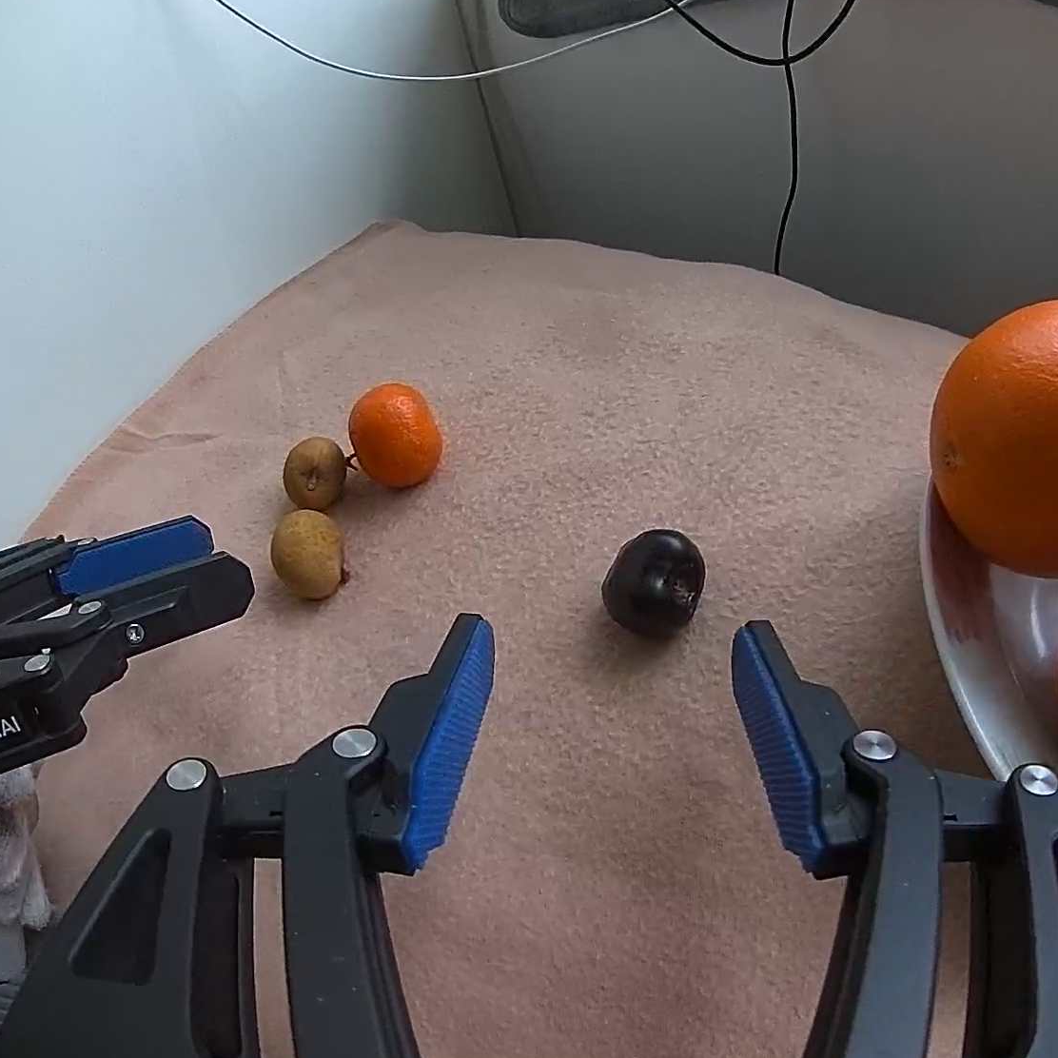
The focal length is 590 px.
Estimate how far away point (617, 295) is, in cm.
26.3
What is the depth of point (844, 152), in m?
0.303
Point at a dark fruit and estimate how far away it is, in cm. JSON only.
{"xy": [653, 584], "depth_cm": 14.3}
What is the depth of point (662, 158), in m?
0.379
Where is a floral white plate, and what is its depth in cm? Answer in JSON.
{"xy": [996, 622], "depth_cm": 11.9}
